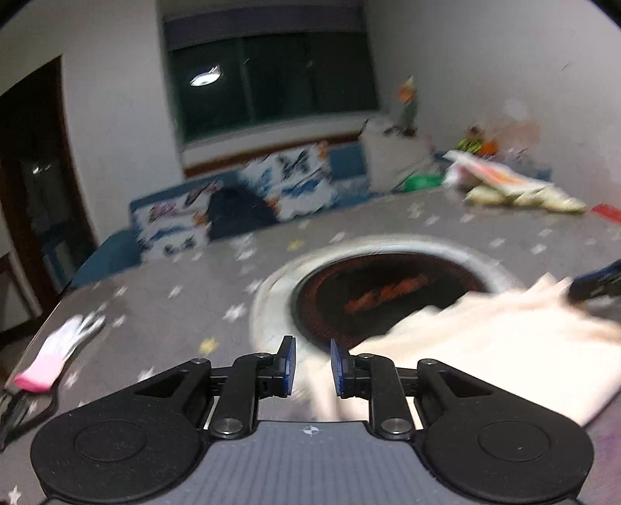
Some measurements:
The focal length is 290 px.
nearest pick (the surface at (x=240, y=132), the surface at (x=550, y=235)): the surface at (x=550, y=235)
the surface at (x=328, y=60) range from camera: 2.3 m
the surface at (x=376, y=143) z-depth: 1.9 m
